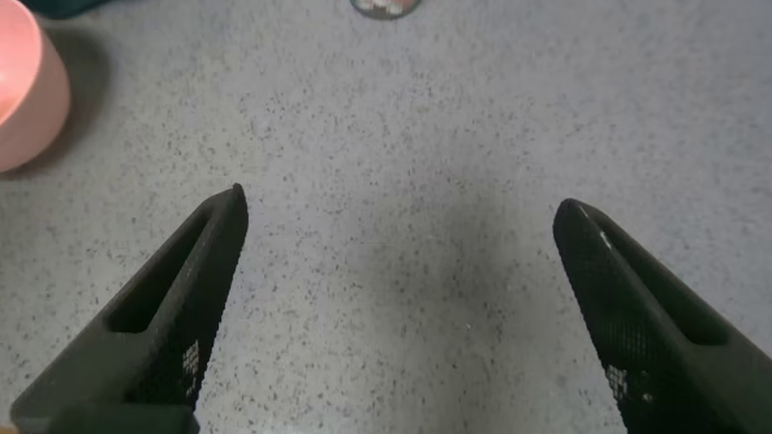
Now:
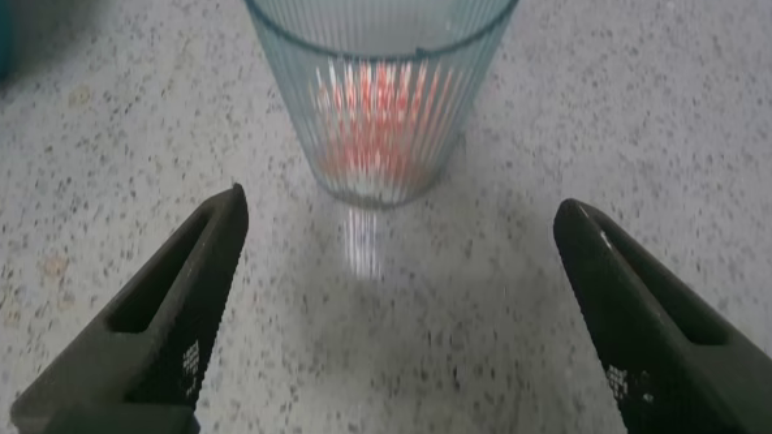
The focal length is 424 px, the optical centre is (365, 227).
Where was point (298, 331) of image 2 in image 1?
[350, 75]
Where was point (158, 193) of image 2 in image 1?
[267, 19]
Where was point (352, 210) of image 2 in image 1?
[373, 21]
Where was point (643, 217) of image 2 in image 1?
[531, 18]
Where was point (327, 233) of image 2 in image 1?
[361, 33]
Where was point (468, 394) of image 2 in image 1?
[436, 97]
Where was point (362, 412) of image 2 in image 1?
[384, 106]
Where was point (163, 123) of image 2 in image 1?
out of view
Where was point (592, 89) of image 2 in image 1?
out of view
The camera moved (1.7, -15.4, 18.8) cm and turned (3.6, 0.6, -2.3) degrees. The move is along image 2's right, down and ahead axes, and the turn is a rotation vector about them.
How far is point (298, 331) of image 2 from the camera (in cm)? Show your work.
In image 1: (350, 75)
Lens distortion: small
Corrected for the turn = (350, 75) rotated by (-3.6, -0.6, 2.3) degrees = (351, 104)
Disparity in y = 104 - 331 = -227 px
Pixels from centre = 104 - 227 = -123 px
Depth = (focal length × move down - pixels from centre × move ahead) / disparity = (424 × (-15.4) - (-123) × 18.8) / (-227) = (-6529.6 - (-2312.4)) / (-227) = -4217.2 / (-227) = 18.6 cm
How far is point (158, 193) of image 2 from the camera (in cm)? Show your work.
In image 1: (267, 19)
Lens distortion: small
Corrected for the turn = (267, 19) rotated by (-3.6, -0.6, 2.3) degrees = (273, 47)
Disparity in y = 47 - 193 = -146 px
Pixels from centre = 47 - 227 = -180 px
Depth = (focal length × move down - pixels from centre × move ahead) / disparity = (424 × (-15.4) - (-180) × 18.8) / (-146) = (-6529.6 - (-3384)) / (-146) = -3145.6 / (-146) = 21.5 cm
